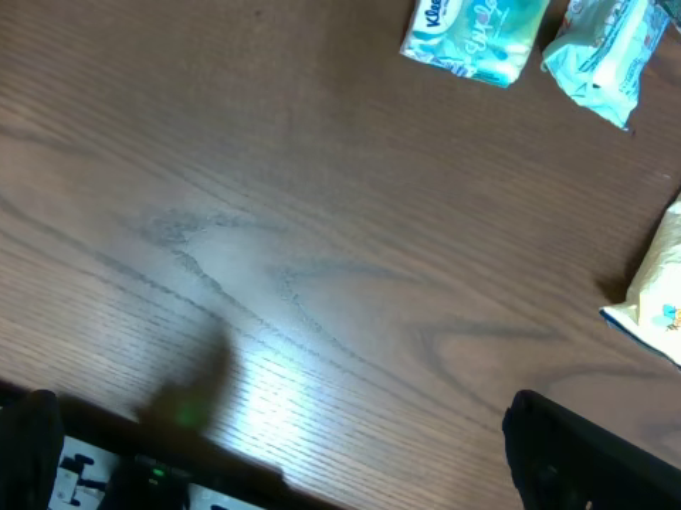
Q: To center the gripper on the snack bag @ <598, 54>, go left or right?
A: right
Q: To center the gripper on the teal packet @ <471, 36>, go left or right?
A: right
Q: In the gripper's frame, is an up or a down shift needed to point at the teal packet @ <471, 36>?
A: up
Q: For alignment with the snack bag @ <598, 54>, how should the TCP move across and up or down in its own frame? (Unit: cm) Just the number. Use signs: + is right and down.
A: (18.2, -6.1)
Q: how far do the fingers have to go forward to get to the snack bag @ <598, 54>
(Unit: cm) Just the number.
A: 21.2
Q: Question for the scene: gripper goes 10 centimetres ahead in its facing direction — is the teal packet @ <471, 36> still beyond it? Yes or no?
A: Yes.
